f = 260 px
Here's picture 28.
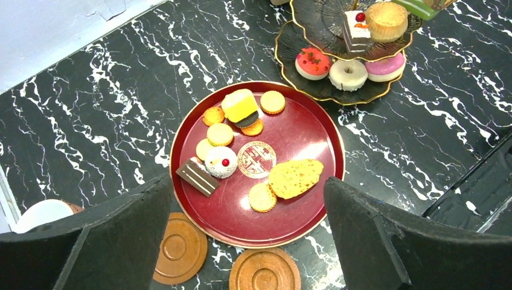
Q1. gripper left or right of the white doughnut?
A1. Left.

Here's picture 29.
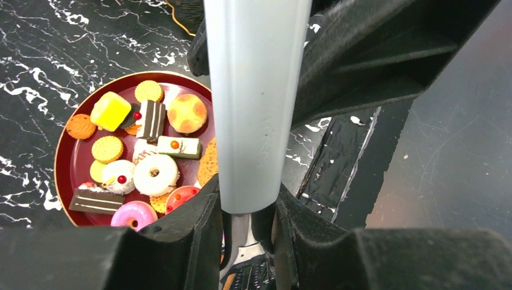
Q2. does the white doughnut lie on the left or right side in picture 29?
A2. Left.

